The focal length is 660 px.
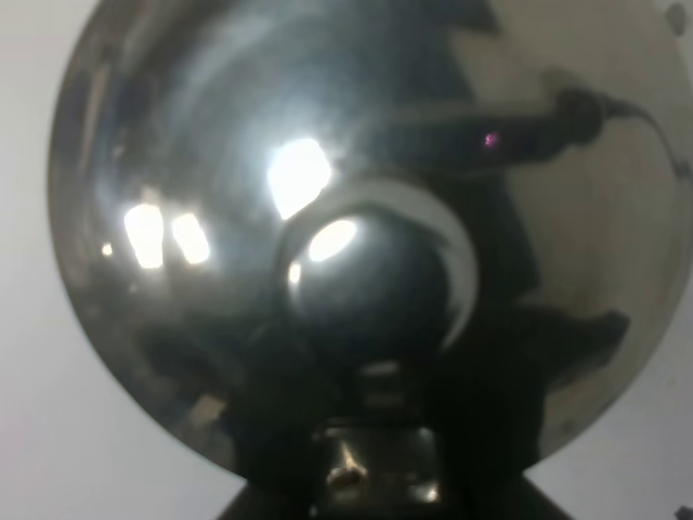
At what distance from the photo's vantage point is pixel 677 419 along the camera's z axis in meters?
0.255

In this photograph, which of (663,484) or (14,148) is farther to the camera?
(663,484)

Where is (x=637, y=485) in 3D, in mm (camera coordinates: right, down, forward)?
(113, 88, 261)

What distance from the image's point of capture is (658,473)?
0.261 meters

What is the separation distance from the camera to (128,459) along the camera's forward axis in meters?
0.222

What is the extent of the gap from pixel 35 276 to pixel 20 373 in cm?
3.2

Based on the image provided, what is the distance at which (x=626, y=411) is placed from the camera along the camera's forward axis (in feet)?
0.820

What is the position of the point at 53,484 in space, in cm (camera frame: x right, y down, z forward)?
(-9.8, 7.4, 22.1)

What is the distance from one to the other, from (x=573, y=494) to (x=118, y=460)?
16.8 cm

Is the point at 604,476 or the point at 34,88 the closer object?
the point at 34,88

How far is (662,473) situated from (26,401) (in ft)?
0.768

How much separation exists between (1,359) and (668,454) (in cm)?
24.2

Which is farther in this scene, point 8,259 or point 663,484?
point 663,484

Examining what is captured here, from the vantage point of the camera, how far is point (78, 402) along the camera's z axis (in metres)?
0.214

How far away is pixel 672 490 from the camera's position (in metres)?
0.265

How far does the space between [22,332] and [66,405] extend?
28 millimetres

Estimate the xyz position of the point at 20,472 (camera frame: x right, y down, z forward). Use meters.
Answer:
(-0.108, 0.069, 0.218)

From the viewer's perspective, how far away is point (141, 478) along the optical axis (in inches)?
8.82

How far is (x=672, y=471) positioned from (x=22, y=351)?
242 mm

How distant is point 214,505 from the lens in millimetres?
231

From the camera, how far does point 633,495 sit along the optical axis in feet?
0.858
